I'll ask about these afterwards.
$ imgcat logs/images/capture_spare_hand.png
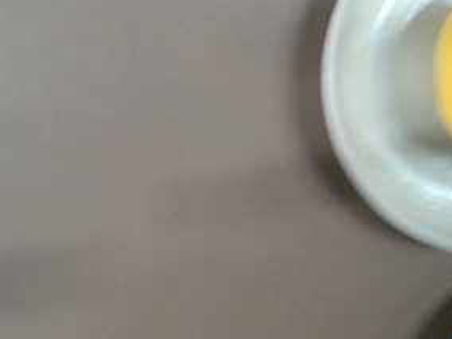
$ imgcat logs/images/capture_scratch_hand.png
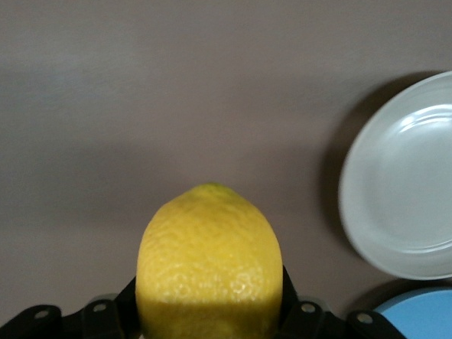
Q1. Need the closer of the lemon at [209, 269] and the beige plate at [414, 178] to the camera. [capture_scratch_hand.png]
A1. lemon

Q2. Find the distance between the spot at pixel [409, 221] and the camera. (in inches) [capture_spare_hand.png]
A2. 13.0

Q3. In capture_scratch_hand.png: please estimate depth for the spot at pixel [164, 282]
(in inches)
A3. 4.2

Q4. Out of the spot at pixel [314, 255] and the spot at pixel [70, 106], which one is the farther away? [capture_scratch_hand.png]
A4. spot at pixel [314, 255]

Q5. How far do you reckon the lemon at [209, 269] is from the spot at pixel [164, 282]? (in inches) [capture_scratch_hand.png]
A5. 0.7

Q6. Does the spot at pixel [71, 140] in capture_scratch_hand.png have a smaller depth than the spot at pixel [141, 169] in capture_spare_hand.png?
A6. Yes.

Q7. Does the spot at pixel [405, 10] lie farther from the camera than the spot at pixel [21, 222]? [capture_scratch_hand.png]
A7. No.

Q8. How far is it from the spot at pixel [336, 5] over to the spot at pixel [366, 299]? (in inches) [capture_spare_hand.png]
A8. 6.7

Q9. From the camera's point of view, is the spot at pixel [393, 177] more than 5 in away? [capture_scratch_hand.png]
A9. Yes.

